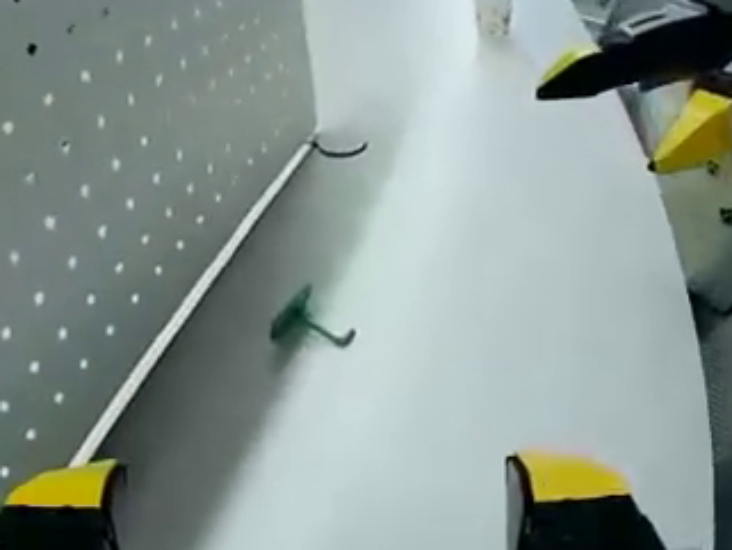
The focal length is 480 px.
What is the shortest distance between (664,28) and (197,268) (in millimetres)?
336

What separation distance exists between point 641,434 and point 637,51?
214 millimetres

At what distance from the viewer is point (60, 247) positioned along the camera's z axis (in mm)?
197

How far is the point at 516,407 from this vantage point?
0.258 metres

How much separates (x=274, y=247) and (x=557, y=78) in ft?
0.778

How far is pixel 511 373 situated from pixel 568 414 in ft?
0.142

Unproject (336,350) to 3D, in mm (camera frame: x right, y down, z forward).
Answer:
(-18, 46, 294)

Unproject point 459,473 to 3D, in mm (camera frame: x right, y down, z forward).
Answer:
(50, 102, 232)

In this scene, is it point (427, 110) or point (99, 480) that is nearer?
point (99, 480)

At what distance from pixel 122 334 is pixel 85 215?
77mm

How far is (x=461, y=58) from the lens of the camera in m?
0.660

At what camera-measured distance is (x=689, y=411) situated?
0.787ft

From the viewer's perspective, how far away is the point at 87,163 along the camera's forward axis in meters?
0.203

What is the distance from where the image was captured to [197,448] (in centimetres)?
24.4

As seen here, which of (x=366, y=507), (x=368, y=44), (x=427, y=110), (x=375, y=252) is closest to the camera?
(x=366, y=507)

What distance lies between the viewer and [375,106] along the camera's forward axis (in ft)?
1.784

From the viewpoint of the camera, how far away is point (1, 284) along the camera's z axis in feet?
0.540

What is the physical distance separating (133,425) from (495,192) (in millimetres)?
334

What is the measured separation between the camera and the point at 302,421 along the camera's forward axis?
25.9cm

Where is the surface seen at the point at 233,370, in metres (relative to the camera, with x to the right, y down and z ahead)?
(-0.080, 0.059, 0.284)

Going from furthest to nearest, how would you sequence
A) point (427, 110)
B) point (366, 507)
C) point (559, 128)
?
point (427, 110) → point (559, 128) → point (366, 507)

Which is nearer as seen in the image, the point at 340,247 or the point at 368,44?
the point at 340,247

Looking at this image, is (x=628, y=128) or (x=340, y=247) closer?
(x=340, y=247)
